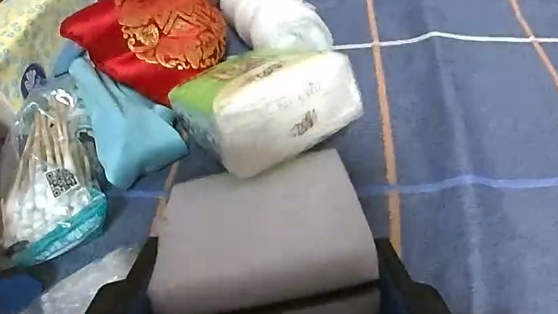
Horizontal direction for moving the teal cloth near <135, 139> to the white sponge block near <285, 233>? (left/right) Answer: right
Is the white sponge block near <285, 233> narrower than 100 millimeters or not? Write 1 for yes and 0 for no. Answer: 1
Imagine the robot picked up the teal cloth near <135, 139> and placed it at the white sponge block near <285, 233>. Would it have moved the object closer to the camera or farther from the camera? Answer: closer
